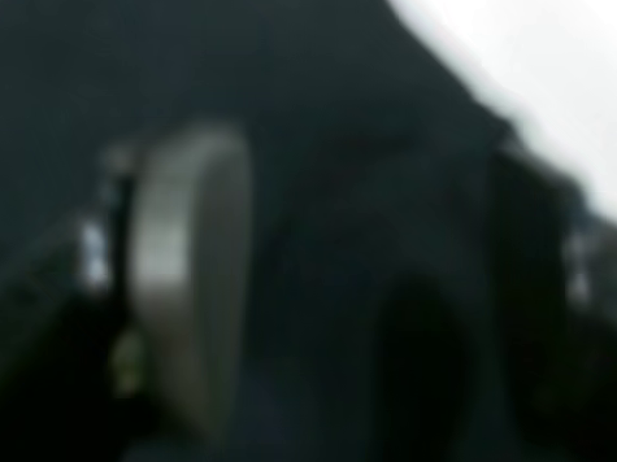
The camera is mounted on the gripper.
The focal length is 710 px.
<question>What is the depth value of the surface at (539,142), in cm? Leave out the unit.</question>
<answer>19.4</answer>
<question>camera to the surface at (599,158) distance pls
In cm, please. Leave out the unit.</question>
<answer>18.8</answer>
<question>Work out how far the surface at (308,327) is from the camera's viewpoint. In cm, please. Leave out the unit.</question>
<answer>19.0</answer>
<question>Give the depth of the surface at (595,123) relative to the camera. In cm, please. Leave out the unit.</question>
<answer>19.0</answer>
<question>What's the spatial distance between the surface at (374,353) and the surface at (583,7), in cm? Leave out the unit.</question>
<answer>11.3</answer>
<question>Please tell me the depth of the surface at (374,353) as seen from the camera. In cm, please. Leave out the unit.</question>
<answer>18.2</answer>
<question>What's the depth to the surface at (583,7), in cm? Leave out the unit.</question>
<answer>19.6</answer>
